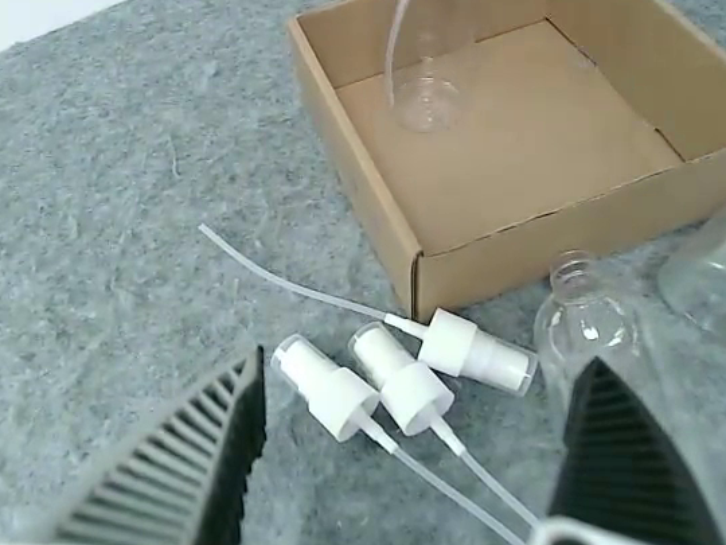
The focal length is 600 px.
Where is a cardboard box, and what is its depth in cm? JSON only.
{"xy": [573, 226], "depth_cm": 24.6}
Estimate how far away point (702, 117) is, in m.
0.290
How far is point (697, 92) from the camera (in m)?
0.289
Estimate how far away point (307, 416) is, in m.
0.255
